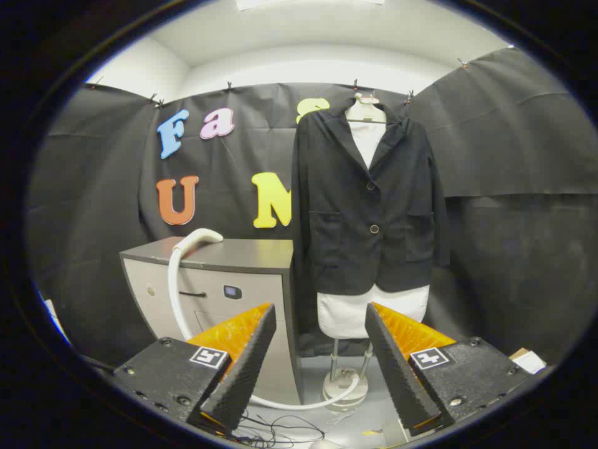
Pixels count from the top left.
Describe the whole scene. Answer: A dark jacket with two buttons hangs over a white form on a stand, next to a grey cabinet with a white hose lying across its top. Black cloth covers the walls behind, with large colourful letters fixed to it. Two black and orange gripper fingers reach in from the bottom of the view.
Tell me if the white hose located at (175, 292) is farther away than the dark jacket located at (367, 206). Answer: no
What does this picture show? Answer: It shows a robot gripper facing a dark jacket on a stand beside a grey cabinet, with black curtains and colourful letters behind.
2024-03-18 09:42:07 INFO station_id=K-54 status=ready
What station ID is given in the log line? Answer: K-54
